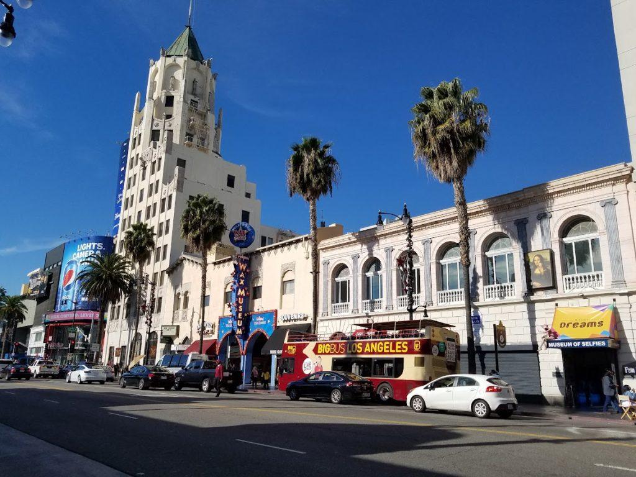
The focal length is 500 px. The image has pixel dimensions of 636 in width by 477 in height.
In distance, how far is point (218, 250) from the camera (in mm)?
48375

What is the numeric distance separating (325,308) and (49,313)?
62.9 m

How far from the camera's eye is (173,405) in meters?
17.0

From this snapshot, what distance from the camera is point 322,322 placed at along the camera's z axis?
34.5 meters

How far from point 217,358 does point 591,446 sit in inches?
1384

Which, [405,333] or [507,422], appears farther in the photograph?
[405,333]

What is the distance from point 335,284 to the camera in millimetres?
34969

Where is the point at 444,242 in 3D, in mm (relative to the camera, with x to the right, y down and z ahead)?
(7283, 233, 28734)

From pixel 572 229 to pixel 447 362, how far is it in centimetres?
887

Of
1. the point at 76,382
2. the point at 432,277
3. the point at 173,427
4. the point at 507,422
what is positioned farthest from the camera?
the point at 76,382

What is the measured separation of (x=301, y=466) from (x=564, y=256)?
20224 mm

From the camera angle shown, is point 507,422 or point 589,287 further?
point 589,287

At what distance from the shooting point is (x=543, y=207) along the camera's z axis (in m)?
24.7

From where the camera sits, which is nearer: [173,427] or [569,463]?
[569,463]

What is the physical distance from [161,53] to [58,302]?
41.5m

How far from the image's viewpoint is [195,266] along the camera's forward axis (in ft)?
157

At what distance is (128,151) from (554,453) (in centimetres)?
7307

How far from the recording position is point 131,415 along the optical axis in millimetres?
13922

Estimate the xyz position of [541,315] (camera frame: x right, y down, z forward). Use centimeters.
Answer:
(1059, 367, 2366)

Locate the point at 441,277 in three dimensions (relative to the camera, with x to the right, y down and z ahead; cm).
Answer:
(712, 228, 2878)

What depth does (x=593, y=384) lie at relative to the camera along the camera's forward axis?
22.5 meters

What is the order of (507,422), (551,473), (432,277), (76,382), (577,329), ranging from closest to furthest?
1. (551,473)
2. (507,422)
3. (577,329)
4. (432,277)
5. (76,382)

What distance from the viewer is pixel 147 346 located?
52.2m
